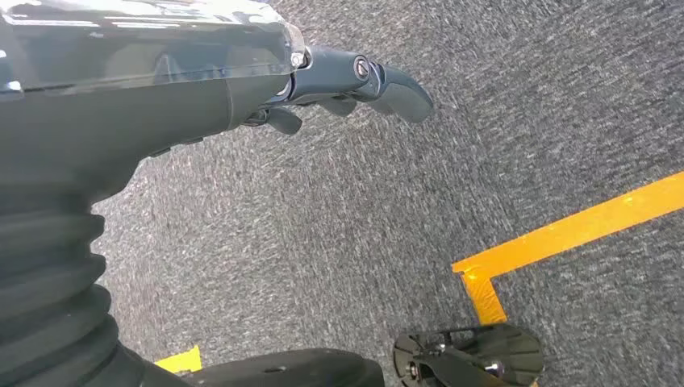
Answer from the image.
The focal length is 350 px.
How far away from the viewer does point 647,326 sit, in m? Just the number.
0.334
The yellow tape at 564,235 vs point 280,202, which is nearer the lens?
yellow tape at 564,235
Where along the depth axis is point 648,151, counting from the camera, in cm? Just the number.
35.6
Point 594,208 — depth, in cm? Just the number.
37.1
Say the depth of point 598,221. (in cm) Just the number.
36.7
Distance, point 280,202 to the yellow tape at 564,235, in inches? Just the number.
16.3
